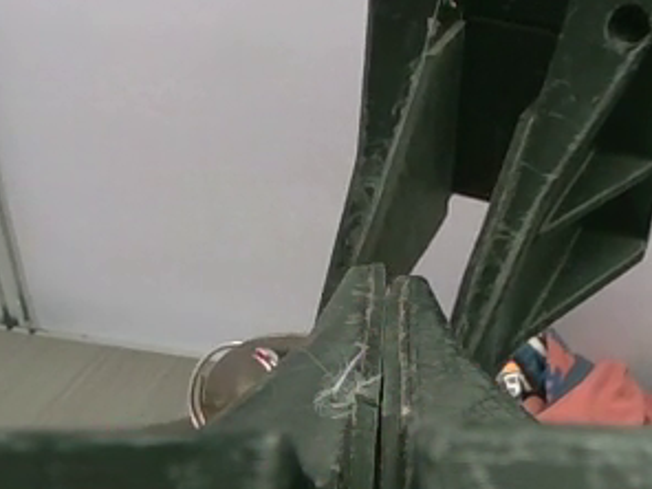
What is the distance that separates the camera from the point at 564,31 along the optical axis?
16.3 cm

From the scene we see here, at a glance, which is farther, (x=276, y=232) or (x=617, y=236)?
(x=276, y=232)

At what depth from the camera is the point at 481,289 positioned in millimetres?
157

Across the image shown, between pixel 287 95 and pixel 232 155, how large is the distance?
8.7 centimetres

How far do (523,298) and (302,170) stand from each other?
657mm

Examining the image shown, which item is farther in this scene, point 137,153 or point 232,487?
point 137,153

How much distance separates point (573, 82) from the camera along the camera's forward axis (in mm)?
161

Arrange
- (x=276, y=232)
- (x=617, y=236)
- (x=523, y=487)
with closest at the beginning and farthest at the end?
1. (x=523, y=487)
2. (x=617, y=236)
3. (x=276, y=232)

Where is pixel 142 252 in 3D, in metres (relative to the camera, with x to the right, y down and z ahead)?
(-0.191, 0.007, 0.926)

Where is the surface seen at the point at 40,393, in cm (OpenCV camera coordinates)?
(-27.3, 14.2, 86.3)

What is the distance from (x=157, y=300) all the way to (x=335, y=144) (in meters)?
0.29

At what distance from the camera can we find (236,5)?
0.77 m

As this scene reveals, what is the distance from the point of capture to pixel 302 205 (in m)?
0.84

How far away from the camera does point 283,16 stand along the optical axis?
2.479ft

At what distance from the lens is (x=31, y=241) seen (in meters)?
0.97

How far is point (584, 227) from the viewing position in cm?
19.9

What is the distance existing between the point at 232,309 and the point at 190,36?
0.29 meters

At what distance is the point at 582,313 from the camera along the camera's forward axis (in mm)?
802

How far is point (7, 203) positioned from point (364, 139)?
85.6cm

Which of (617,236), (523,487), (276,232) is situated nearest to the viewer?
(523,487)

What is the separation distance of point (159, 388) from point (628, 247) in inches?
27.90

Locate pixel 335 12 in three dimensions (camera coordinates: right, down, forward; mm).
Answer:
(9, -201, 738)
